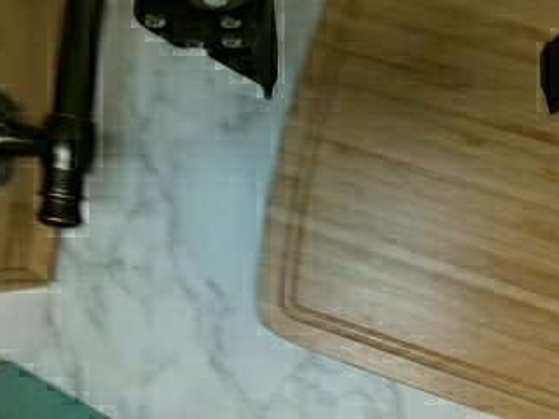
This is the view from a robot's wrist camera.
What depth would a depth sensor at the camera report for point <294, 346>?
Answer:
35.5 cm
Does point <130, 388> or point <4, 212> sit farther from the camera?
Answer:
point <130, 388>
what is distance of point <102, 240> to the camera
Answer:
37.5 cm
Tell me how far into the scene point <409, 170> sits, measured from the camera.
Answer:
33.4 cm
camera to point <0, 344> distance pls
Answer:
38.1 cm
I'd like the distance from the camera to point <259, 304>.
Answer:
34.2 cm
